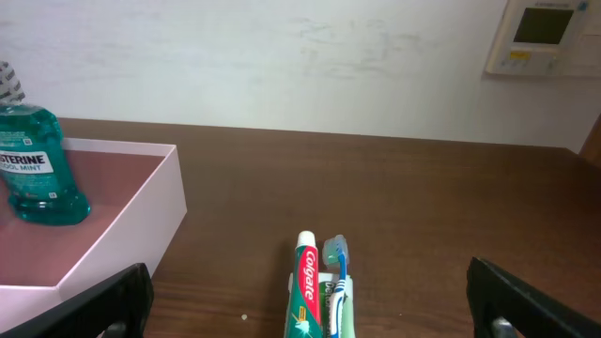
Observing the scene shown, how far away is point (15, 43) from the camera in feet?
1.810

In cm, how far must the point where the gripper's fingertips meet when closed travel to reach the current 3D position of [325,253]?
21.4

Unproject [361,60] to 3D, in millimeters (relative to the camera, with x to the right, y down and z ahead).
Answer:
(115, -195, 553)

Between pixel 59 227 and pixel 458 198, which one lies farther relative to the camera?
pixel 458 198

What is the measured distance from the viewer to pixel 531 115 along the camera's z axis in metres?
0.596

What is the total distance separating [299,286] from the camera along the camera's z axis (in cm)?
23.8

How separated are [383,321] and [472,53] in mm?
495

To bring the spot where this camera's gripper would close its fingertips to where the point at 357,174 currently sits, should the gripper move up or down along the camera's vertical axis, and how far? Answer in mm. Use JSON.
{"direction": "up", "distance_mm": 25}

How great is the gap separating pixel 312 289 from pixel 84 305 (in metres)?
0.191

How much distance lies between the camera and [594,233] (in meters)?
0.392

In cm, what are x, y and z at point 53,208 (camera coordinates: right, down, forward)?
(-26.6, 4.5, 32.9)

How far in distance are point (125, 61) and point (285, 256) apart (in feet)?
1.598

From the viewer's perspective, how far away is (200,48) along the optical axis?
548mm

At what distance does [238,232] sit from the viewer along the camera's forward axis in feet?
1.170

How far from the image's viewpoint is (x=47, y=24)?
534 millimetres

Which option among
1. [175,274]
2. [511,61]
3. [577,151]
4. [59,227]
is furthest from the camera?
[577,151]

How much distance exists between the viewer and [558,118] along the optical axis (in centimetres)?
60.0

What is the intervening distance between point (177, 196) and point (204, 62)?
31.3cm

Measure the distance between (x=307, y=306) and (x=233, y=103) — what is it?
463mm

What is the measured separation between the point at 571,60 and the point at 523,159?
0.183 m

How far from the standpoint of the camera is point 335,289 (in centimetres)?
24.9

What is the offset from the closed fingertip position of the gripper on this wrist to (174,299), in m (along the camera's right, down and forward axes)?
(-0.112, 0.085, 0.180)

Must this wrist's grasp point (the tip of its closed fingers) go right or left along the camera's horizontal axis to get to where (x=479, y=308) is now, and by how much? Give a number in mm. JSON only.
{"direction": "right", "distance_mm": 52}

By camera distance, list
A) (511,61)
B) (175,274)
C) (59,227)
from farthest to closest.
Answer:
(511,61), (59,227), (175,274)

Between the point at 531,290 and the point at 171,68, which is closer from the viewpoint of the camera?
the point at 531,290

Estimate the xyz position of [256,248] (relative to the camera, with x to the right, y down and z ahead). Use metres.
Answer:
(-0.045, 0.089, 0.337)

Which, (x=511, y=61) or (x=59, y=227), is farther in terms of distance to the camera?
(x=511, y=61)
